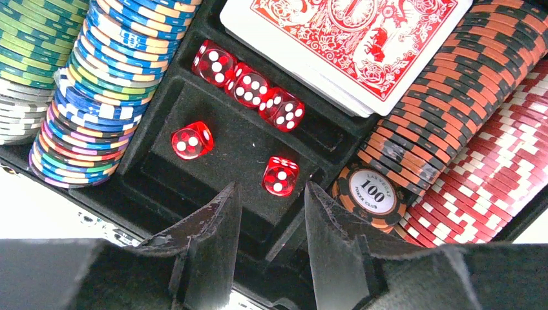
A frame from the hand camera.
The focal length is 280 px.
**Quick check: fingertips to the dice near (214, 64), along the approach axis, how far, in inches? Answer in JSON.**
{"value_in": 1.6}

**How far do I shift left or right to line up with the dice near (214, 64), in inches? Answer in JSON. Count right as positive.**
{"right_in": -1.1}

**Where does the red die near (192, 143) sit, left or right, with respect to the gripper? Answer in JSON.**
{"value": "left"}

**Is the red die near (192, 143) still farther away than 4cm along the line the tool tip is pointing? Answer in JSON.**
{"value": false}

